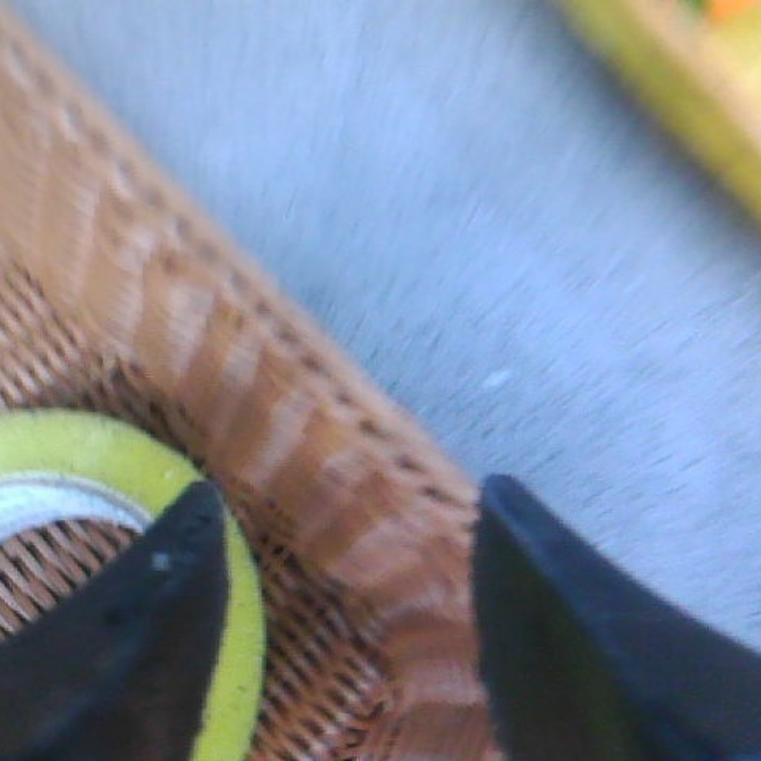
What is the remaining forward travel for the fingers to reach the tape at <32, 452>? 0.068 m
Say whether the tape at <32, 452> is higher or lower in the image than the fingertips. higher
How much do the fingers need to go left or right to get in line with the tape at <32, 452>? 0.073 m left
